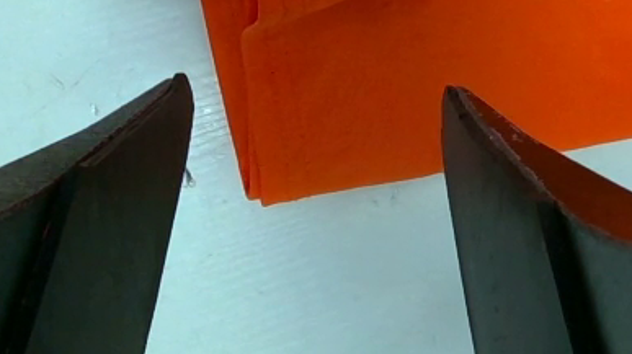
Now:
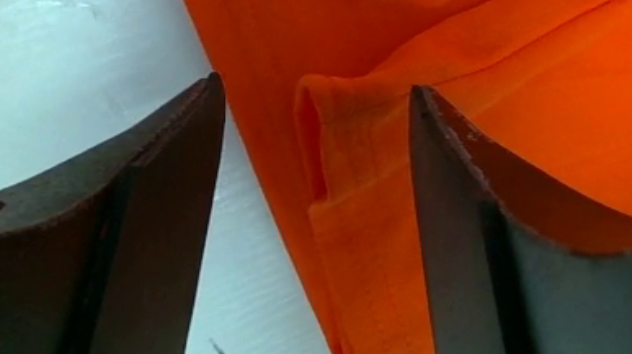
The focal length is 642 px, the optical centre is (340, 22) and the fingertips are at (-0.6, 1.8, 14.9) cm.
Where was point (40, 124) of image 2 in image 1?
out of view
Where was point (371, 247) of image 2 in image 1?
[292, 81]
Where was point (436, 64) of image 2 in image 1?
out of view
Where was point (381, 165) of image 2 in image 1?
out of view
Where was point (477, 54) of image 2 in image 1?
out of view
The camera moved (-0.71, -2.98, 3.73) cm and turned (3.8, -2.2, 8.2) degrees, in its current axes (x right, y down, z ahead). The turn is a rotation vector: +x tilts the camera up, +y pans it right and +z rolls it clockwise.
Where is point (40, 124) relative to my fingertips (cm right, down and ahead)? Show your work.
Match in image 1: out of view, so can't triangulate
Estimated depth ≈ 18.0 cm
Right of the camera = (x - centre x) · depth / focal length = (40 - 340) · 18.0 / 642 = -8.4 cm
Down from the camera = (y - centre y) · depth / focal length = (124 - 22) · 18.0 / 642 = 2.9 cm
From the fingertips = (right, down, depth) - fingertips = (-8.4, 2.9, 18.0) - (-0.6, 1.8, 14.9) = (-7.8, 1.1, 3.1) cm
Would closing now pinch that exact spot? no
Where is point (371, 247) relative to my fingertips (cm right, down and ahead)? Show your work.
Match in image 1: (292, 81)
Lens distortion: small
With the camera's turn undone = (292, 81) rotated by (-3.8, 2.2, -8.2) degrees = (328, 129)
Shift in y = 129 - 247 = -118 px
Pixels from centre = 129 - 22 = 107 px
Depth = (focal length · move down - pixels from centre · move ahead) / shift = (642 · (-2.98) - 107 · 3.73) / (-118) = (-1913.16 - 399.11) / (-118) = -2312.27 / (-118) = 19.6 cm
Right of the camera = (x - centre x) · depth / focal length = (371 - 340) · 19.6 / 642 = 0.9 cm
Down from the camera = (y - centre y) · depth / focal length = (247 - 22) · 19.6 / 642 = 6.9 cm
From the fingertips = (right, down, depth) - fingertips = (0.9, 6.9, 19.6) - (-0.6, 1.8, 14.9) = (1.5, 5.1, 4.7) cm
Would closing now pinch that exact spot? no
